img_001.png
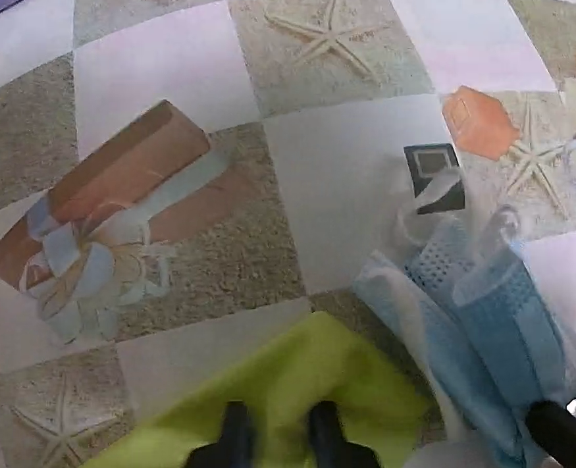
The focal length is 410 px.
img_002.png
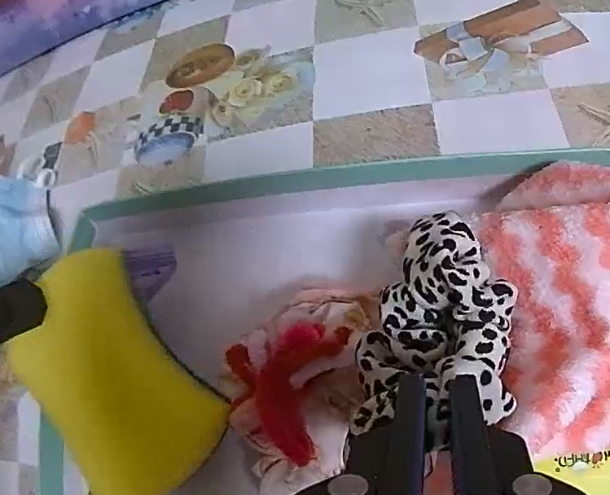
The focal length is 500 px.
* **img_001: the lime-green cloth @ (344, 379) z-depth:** 114 mm.
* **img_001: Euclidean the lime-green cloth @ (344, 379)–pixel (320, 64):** 110 mm.
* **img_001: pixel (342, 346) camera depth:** 116 mm.
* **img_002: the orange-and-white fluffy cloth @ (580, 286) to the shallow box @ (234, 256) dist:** 163 mm.
